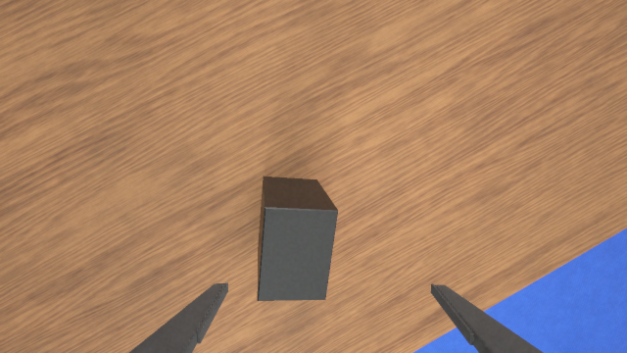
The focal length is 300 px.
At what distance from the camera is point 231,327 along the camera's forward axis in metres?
0.297

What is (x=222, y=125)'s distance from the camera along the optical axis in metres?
0.245

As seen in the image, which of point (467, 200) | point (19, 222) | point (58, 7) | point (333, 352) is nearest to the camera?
point (58, 7)

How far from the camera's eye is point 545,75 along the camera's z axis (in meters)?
0.285

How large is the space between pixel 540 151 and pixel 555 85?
65 millimetres

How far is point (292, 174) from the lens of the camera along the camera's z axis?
0.267 meters

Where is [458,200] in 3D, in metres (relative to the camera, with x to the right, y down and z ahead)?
(0.150, 0.025, 0.305)

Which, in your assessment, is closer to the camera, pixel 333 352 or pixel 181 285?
pixel 181 285

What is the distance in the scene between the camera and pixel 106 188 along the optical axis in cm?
24.2

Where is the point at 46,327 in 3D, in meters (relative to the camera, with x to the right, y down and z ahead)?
(-0.238, 0.135, 0.264)

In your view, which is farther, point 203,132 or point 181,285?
point 181,285

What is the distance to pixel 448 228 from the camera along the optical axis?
1.023 feet

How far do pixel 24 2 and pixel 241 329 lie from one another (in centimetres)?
31.6

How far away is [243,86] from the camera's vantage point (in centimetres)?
24.0

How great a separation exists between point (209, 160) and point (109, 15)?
0.123 meters

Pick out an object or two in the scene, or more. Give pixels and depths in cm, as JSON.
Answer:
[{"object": "box", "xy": [295, 239], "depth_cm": 19.8}]

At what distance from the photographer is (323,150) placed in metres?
0.266

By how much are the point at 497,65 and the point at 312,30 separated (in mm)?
175
